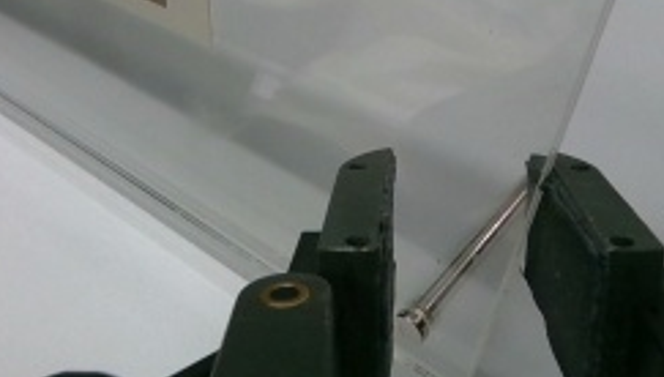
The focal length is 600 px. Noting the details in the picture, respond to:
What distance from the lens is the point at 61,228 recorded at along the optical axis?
18.0cm

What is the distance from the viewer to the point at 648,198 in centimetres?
15.1

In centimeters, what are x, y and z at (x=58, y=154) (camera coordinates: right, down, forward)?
(-8.4, -1.1, 19.6)

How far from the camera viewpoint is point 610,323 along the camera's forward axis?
0.07 meters

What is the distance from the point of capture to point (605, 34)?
0.18m

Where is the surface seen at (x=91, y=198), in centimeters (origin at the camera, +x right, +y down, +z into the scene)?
(-6.9, 0.2, 18.5)

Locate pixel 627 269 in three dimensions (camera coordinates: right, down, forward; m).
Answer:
(0.037, 0.010, 0.071)

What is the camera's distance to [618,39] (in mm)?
182

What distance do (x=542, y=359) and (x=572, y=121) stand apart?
0.239 ft

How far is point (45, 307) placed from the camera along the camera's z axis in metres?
0.17

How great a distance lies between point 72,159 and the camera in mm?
197

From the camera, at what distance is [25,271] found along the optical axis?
17.4 cm

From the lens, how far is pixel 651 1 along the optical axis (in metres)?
0.19
